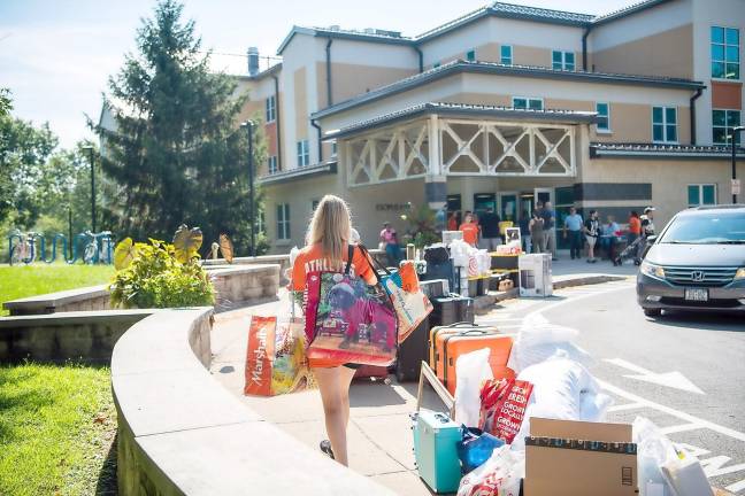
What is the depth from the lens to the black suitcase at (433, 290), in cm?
816.4
